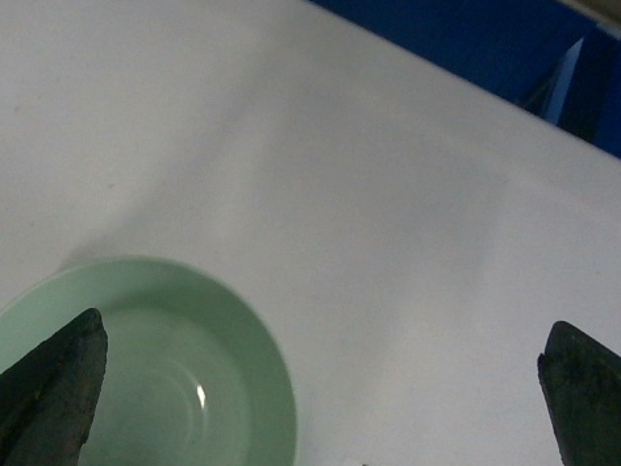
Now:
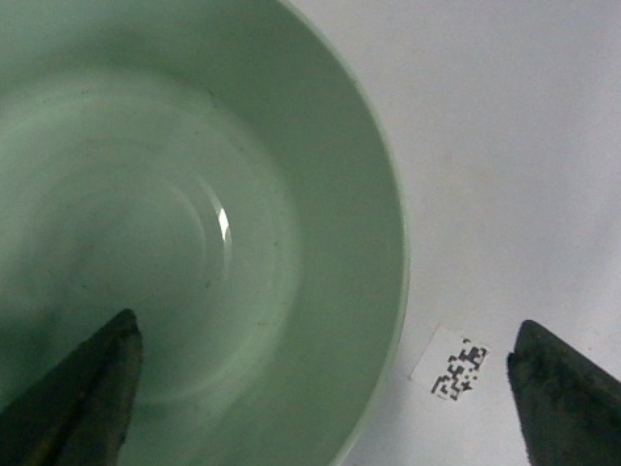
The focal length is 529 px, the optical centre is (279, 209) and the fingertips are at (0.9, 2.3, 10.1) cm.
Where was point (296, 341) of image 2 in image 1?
out of view
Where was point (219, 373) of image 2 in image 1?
out of view
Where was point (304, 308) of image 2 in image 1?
[253, 454]
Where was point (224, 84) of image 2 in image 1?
[200, 316]
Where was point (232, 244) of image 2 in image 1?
[208, 414]
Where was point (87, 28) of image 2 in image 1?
[121, 294]
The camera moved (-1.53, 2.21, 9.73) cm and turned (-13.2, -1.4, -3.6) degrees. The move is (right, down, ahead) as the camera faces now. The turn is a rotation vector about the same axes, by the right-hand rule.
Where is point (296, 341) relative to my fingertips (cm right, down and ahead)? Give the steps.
In image 1: out of view, so can't triangulate
Depth ≈ 12.9 cm
Right of the camera = (x − centre x) × depth ÷ focal length = (296 − 279) × 12.9 ÷ 529 = 0.4 cm
Down from the camera = (y − centre y) × depth ÷ focal length = (341 − 209) × 12.9 ÷ 529 = 3.2 cm
From the fingertips = (right, down, depth) − fingertips = (0.4, 3.2, 12.9) − (0.9, 2.3, 10.1) = (-0.5, 0.9, 2.8) cm
Would the fingertips close on that exact spot? no
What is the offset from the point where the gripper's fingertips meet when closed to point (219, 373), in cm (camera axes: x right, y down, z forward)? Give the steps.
In image 1: out of view, so can't triangulate
Depth ≈ 13.4 cm
Right of the camera = (x − centre x) × depth ÷ focal length = (219 − 279) × 13.4 ÷ 529 = -1.5 cm
Down from the camera = (y − centre y) × depth ÷ focal length = (373 − 209) × 13.4 ÷ 529 = 4.2 cm
From the fingertips = (right, down, depth) − fingertips = (-1.5, 4.2, 13.4) − (0.9, 2.3, 10.1) = (-2.4, 1.9, 3.3) cm
Would the fingertips close on that exact spot? no
